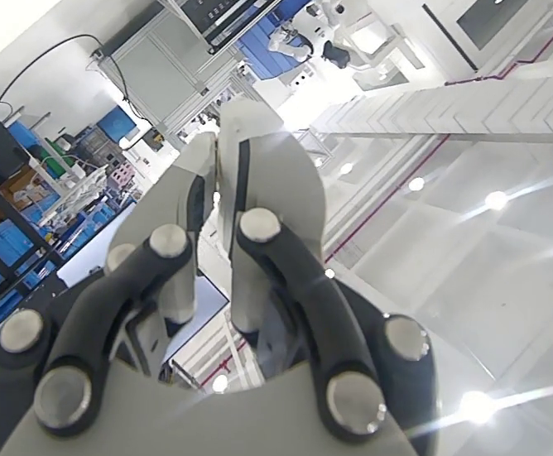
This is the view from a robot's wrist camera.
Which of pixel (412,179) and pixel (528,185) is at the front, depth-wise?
Pixel (528,185)
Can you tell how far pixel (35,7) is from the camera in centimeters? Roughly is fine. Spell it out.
Forty-two centimetres
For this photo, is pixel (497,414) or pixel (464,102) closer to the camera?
Pixel (497,414)
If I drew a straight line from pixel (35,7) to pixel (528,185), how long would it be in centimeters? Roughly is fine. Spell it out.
Four hundred thirty-five centimetres
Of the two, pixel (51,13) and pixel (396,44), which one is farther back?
Pixel (396,44)
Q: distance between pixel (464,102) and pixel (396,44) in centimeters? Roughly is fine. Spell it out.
One hundred sixty-four centimetres
